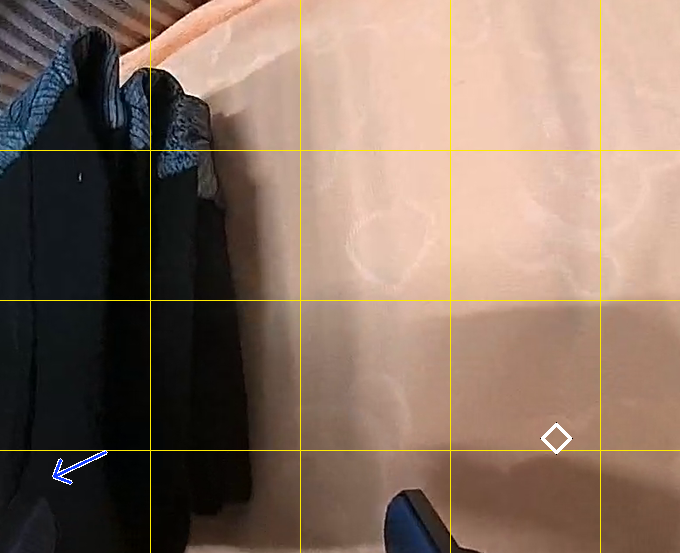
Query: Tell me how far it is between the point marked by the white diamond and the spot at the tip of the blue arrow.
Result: It comes to 5.7 inches.
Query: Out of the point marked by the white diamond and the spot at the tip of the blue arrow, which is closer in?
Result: The spot at the tip of the blue arrow is closest.
